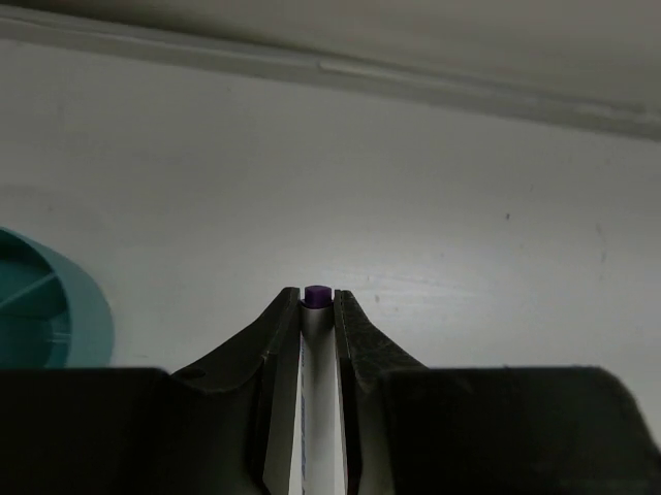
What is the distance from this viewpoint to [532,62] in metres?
0.424

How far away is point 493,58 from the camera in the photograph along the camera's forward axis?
42.3cm

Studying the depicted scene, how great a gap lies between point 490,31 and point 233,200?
0.295 m

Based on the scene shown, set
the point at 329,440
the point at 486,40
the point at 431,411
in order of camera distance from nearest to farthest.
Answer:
the point at 431,411 < the point at 329,440 < the point at 486,40

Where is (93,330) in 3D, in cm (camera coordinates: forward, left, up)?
(26.2, 15.7, -5.0)

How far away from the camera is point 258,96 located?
1.319ft

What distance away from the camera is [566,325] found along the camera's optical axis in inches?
15.74

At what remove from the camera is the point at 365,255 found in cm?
38.2

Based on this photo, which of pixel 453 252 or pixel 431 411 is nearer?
pixel 431 411

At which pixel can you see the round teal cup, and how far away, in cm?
(51, 320), 29.0 cm

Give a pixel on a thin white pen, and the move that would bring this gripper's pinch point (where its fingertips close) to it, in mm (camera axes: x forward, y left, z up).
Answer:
(318, 360), offset (-4, -1, -22)

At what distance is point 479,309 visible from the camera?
15.27 inches

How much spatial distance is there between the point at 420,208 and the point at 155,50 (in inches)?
12.21

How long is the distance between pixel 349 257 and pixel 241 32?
26.8cm

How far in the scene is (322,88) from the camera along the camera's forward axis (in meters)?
0.419

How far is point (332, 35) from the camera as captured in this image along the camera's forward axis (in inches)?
16.34

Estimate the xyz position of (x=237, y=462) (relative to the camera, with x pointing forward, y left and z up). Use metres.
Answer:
(0.060, 0.014, -0.031)

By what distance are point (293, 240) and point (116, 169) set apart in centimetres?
17.2
